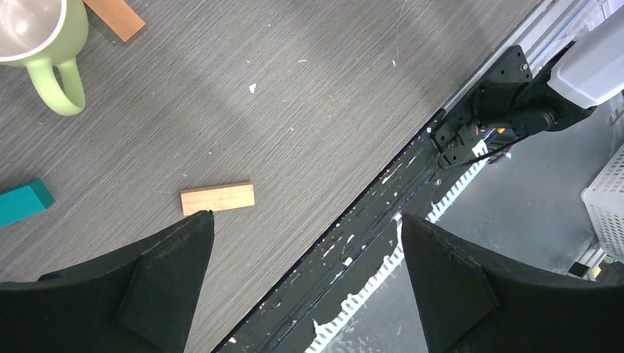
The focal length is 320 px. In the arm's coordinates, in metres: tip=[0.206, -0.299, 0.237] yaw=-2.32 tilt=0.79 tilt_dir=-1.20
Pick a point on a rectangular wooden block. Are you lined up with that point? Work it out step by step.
Rectangular wooden block: pixel (221, 198)
Spot straight below the gripper: (229, 162)
Gap right in the picture ≈ -0.013 m
Gap up in the picture ≈ -0.036 m
Picture right, in the arm's axes = (cos(yaw), sin(yaw)) = (cos(-2.32), sin(-2.32)) = (-0.681, -0.732)
Picture up, in the arm's axes = (-sin(yaw), cos(yaw)) = (0.732, -0.681)
Move = gap right × picture right + gap up × picture up = -0.013 × (-0.681, -0.732) + (-0.036) × (0.732, -0.681) = (-0.017, 0.034) m
New position = tip + move = (0.206, -0.299) + (-0.017, 0.034) = (0.189, -0.265) m
Length of the move = √((-0.017)² + 0.034²) = 0.038 m
Lined up (within 0.02 m)? 0.038 ≥ 0.02, so no
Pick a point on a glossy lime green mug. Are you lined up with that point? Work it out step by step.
Glossy lime green mug: pixel (44, 25)
Spot straight below the gripper: (229, 162)
Gap right in the picture ≈ -0.148 m
Gap up in the picture ≈ 0.124 m
Picture right, in the arm's axes = (cos(yaw), sin(yaw)) = (cos(-2.32), sin(-2.32)) = (-0.681, -0.732)
Picture up, in the arm's axes = (-sin(yaw), cos(yaw)) = (0.732, -0.681)
Move = gap right × picture right + gap up × picture up = -0.148 × (-0.681, -0.732) + 0.124 × (0.732, -0.681) = (0.192, 0.024) m
New position = tip + move = (0.206, -0.299) + (0.192, 0.024) = (0.398, -0.275) m
Length of the move = √(0.192² + 0.024²) = 0.193 m
Lined up (within 0.02 m)? 0.193 ≥ 0.02, so no
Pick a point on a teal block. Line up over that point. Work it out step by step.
Teal block: pixel (29, 198)
Spot straight below the gripper: (229, 162)
Gap right in the picture ≈ -0.172 m
Gap up in the picture ≈ -0.019 m
Picture right, in the arm's axes = (cos(yaw), sin(yaw)) = (cos(-2.32), sin(-2.32)) = (-0.681, -0.732)
Picture up, in the arm's axes = (-sin(yaw), cos(yaw)) = (0.732, -0.681)
Move = gap right × picture right + gap up × picture up = -0.172 × (-0.681, -0.732) + (-0.019) × (0.732, -0.681) = (0.103, 0.139) m
New position = tip + move = (0.206, -0.299) + (0.103, 0.139) = (0.309, -0.160) m
Length of the move = √(0.103² + 0.139²) = 0.173 m
Lined up before moving (within 0.02 m)? 0.173 ≥ 0.02, so no
